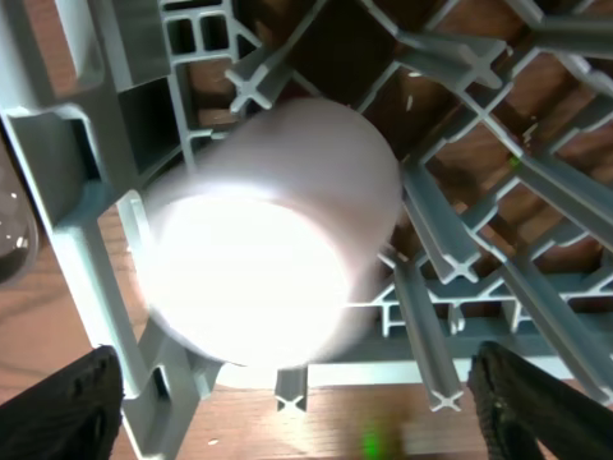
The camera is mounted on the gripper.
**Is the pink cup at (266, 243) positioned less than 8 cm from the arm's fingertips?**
Yes

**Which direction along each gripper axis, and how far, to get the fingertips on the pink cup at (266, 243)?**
0.6 cm to the left / 2.3 cm up / 2.4 cm forward

